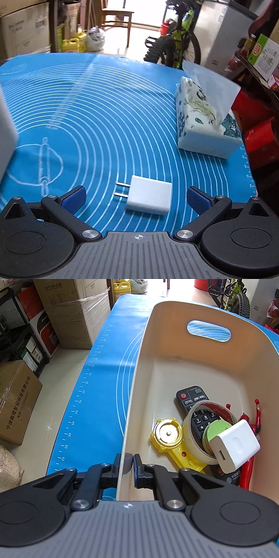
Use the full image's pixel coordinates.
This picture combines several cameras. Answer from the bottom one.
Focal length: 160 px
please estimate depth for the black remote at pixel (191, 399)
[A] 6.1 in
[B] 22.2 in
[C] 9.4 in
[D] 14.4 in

C

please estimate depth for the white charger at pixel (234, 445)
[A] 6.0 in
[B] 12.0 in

A

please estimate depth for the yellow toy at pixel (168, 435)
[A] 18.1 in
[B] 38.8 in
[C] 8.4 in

C

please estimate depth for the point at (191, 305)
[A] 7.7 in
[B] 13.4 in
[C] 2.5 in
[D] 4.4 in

A

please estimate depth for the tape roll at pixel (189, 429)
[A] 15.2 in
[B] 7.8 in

B

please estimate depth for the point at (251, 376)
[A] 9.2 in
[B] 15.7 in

A

